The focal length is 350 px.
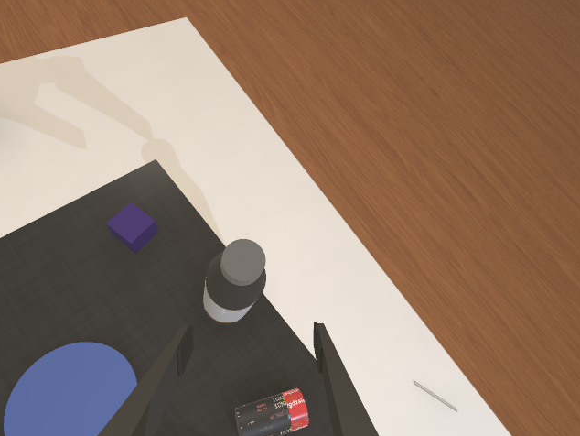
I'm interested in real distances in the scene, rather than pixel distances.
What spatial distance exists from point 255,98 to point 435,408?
1.500m

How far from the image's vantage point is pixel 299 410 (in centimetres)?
31.8

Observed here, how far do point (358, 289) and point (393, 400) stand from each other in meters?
0.120

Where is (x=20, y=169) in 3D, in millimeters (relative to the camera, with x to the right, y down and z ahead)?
(-288, -51, 377)

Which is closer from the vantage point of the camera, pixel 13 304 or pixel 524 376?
pixel 13 304

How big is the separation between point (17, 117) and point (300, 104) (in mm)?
1404

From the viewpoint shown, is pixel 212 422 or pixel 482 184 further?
pixel 482 184

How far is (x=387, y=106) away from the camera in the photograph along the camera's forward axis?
1.829 metres

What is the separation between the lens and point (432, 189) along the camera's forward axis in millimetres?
1675

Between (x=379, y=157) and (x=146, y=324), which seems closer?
(x=146, y=324)

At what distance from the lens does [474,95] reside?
204.3cm

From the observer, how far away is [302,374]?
0.362 m

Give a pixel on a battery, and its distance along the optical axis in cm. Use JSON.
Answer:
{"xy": [273, 416], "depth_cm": 31.1}

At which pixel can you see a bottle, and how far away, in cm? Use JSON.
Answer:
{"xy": [235, 282], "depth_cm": 24.2}

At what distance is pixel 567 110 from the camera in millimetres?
2211

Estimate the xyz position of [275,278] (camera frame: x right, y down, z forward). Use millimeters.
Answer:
(-16, 68, 397)

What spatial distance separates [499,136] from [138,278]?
212.1 centimetres

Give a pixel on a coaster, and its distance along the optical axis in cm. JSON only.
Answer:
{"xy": [69, 393], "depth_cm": 30.6}

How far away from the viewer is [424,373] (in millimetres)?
395

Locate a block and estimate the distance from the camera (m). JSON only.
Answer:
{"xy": [133, 227], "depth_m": 0.349}

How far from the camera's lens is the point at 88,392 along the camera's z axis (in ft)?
1.014
